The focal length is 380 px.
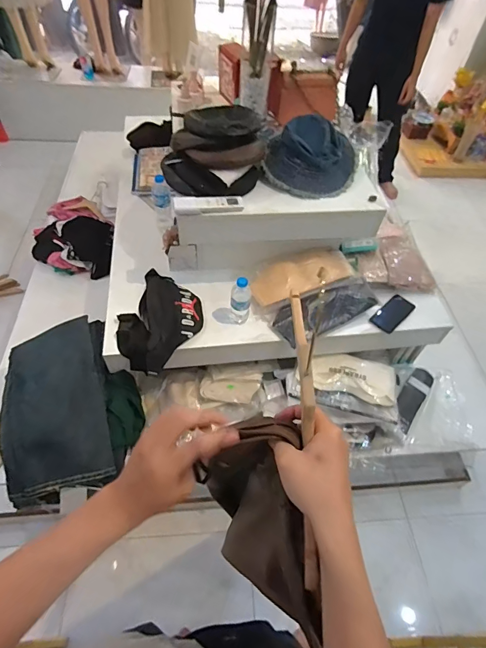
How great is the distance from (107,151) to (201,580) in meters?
2.135

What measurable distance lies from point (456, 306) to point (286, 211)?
5.691ft

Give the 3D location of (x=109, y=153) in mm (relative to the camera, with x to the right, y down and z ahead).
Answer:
(-758, -970, 2177)

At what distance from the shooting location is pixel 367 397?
1.188 m

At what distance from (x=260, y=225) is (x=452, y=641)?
4.307ft

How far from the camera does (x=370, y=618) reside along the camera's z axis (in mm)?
320

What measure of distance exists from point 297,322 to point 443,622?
56.89 inches

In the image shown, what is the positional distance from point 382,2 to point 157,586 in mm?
2784

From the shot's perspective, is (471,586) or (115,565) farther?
(471,586)

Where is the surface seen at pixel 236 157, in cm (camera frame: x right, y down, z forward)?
(-1.9, -46.7, 107.7)

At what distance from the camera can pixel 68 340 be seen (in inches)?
47.45

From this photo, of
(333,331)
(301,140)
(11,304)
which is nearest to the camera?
(301,140)

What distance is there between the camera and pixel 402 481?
1454 mm

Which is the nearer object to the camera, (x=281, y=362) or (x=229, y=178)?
(x=229, y=178)

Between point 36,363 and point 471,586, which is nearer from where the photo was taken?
point 36,363

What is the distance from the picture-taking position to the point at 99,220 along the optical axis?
1758 mm

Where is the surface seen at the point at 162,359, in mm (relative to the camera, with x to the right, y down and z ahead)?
(-232, 101, 1099)

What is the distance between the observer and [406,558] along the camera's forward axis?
129.7 centimetres

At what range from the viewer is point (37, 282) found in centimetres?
159.1

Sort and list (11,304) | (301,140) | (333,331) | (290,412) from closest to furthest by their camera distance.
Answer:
(290,412), (301,140), (333,331), (11,304)

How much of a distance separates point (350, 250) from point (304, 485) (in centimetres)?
106.6

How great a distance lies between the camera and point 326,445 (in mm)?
374

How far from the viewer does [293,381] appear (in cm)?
121.6
